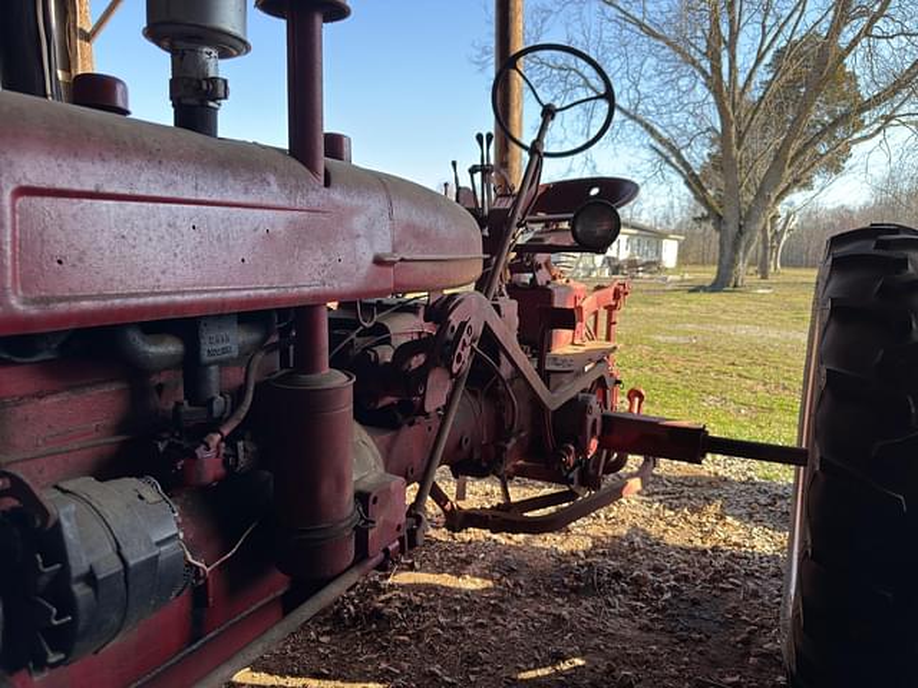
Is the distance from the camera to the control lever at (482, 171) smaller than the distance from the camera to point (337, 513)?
no
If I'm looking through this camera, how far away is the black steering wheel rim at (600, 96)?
Estimated at 3.73 meters.
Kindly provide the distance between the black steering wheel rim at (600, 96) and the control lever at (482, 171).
I get 0.51 meters.
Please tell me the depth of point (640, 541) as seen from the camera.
The depth is 4.48 meters.
